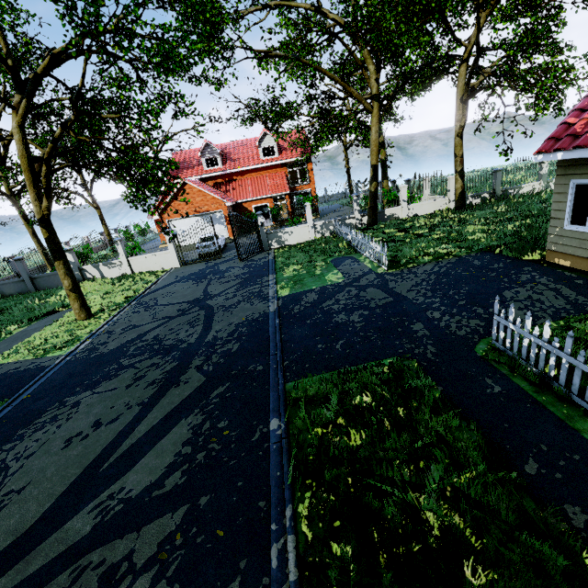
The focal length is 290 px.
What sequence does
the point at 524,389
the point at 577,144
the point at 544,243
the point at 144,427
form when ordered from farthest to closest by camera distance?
the point at 544,243
the point at 577,144
the point at 144,427
the point at 524,389

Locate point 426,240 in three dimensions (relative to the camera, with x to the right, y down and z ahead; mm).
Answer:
(6223, -2519, 13781)

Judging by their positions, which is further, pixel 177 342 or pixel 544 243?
pixel 544 243

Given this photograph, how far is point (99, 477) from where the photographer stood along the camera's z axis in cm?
489

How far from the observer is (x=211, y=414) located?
19.2 feet

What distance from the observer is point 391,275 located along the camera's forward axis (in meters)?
11.1

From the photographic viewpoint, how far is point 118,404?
6.68m

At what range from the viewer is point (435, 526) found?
3.30 metres

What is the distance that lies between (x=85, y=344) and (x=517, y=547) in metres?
12.2

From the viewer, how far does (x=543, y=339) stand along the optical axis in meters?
4.82

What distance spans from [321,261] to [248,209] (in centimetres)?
1819

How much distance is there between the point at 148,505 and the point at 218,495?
104cm

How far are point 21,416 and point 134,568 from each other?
563 centimetres

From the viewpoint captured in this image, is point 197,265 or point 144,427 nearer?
point 144,427

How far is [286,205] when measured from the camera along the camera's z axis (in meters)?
30.6

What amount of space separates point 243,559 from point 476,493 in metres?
2.88

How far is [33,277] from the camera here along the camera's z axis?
19859 mm

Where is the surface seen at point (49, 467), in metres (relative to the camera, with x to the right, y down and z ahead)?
(-4.41, 3.12, 5.29)

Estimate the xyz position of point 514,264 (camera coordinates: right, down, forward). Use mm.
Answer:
(7250, -984, 9688)

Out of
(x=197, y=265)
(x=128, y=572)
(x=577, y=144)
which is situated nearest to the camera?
(x=128, y=572)

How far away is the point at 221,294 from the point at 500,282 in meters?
10.2

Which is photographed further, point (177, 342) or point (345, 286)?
point (345, 286)

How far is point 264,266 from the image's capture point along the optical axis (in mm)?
16266
